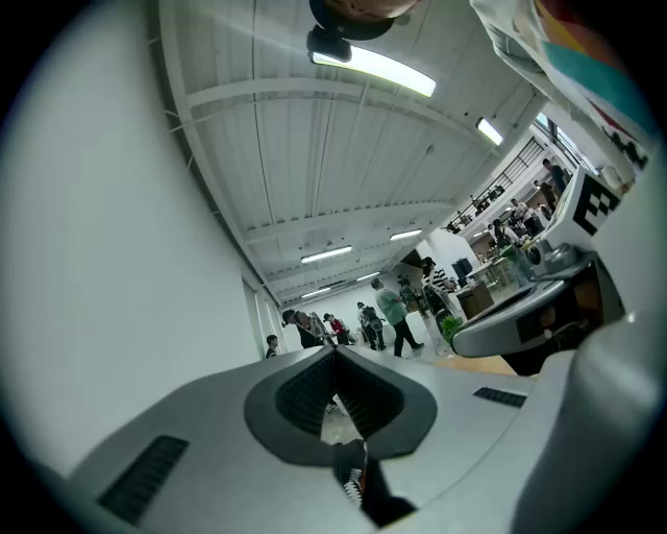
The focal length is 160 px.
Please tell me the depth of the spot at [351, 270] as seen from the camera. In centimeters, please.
564.2 cm from the camera.
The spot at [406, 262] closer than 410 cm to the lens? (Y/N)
N
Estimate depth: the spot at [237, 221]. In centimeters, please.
206.3 cm, roughly.
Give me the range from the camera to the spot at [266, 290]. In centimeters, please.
Around 469.2 cm.
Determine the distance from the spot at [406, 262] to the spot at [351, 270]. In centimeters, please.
Around 229.1 cm, point to point.
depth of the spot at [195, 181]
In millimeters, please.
Its depth is about 1146 mm.
